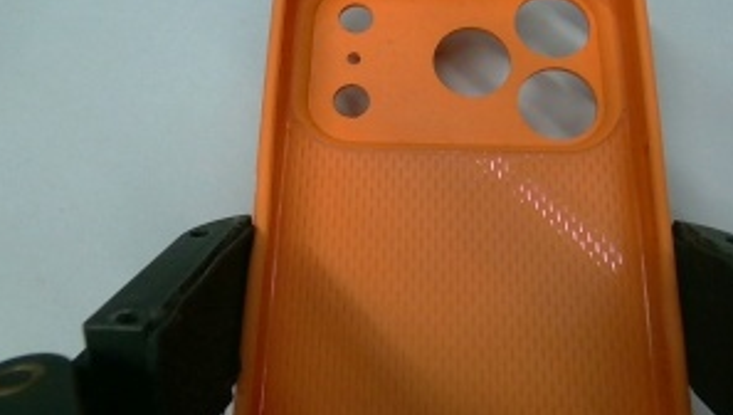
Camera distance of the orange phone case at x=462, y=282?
8.8 centimeters.
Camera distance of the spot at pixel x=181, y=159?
13.5 centimeters.
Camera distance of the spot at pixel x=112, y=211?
13.3 centimeters.
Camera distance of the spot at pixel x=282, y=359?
8.6 centimeters.
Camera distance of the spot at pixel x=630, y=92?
9.2 centimeters.
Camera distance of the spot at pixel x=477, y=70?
11.3 centimeters.
